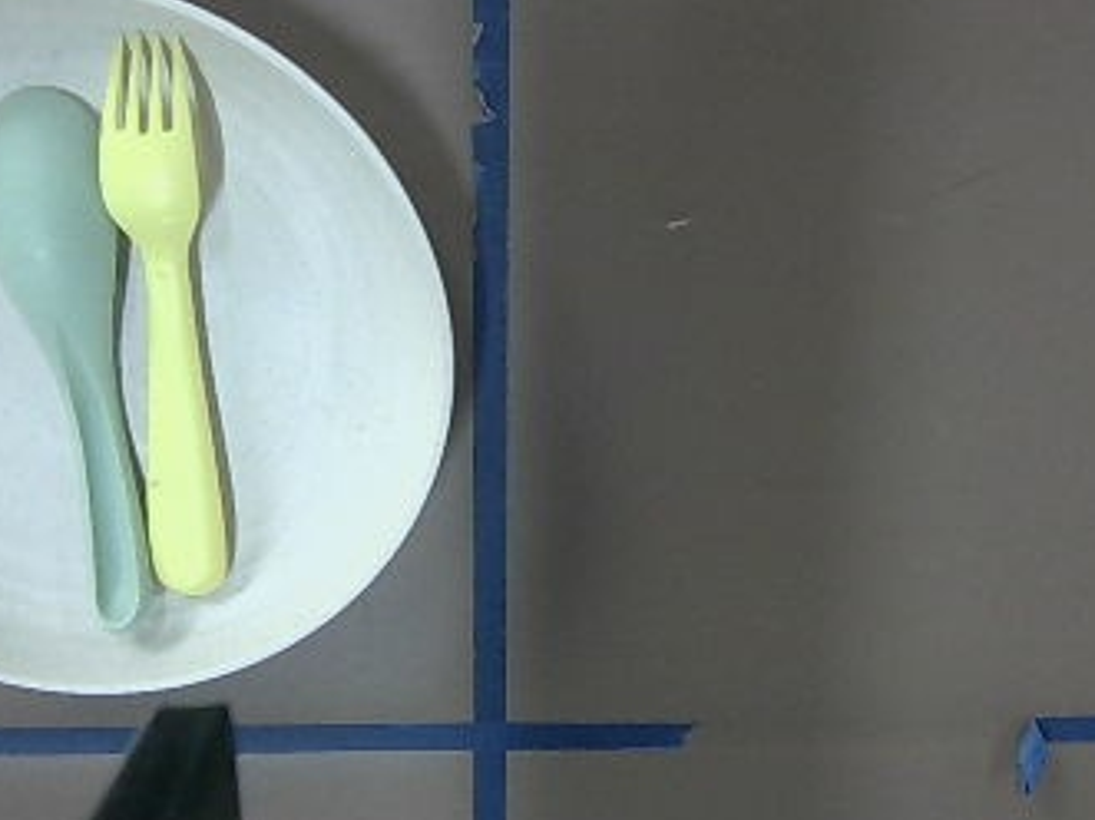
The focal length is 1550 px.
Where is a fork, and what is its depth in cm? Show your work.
Pixel: (150, 176)
Edges: (140, 33), (183, 590)
Size in the image = sqrt((183 - 140)**2 + (590 - 33)**2) = 559 px
Real size ~ 15.4 cm
Distance = focal length * real size / size in the image = 1550 * 15.4 / 559 = 42.7 cm
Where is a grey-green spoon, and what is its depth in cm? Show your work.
Pixel: (41, 203)
Edges: (26, 92), (118, 626)
Size in the image = sqrt((118 - 26)**2 + (626 - 92)**2) = 542 px
Real size ~ 15.0 cm
Distance = focal length * real size / size in the image = 1550 * 15.0 / 542 = 42.9 cm
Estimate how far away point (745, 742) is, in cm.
48.1
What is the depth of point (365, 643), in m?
0.467
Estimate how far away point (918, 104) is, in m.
0.414
